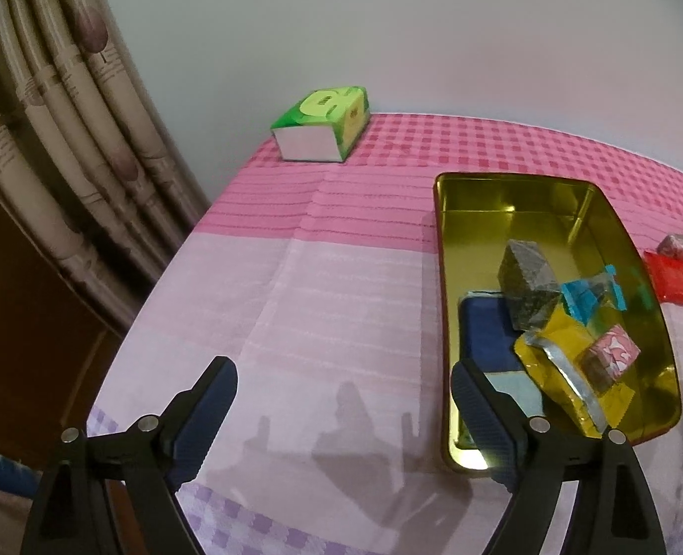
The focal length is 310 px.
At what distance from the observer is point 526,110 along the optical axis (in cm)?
35.3

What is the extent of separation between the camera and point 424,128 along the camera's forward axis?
1.299ft

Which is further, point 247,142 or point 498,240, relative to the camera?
point 247,142

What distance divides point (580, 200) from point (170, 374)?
41.7 cm

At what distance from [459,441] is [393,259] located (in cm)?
15.9

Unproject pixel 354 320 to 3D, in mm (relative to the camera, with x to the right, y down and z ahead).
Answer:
(10, 33, 233)

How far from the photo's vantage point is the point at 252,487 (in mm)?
163

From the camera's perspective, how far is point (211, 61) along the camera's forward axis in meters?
0.435

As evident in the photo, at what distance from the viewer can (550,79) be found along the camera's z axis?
29.8 centimetres

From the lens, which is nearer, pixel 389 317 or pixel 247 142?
pixel 389 317

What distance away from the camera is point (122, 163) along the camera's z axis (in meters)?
0.532

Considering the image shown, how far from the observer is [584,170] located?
11.38 inches

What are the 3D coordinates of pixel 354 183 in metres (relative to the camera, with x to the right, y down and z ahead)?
(0.015, -0.107, 0.337)

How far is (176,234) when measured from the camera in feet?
2.406

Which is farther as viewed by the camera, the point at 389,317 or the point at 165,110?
the point at 165,110

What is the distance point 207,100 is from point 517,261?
629mm

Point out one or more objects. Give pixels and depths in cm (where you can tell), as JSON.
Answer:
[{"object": "teal wrapper", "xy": [585, 295], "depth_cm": 18.0}, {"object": "gold tin", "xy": [446, 288]}, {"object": "yellow foil pouch", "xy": [555, 362], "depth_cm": 15.1}, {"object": "table", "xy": [292, 288], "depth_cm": 26.2}, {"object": "pink cube", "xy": [613, 352]}, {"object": "green tissue box", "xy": [324, 124], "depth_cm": 33.3}]

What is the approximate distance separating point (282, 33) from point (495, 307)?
1.615 ft
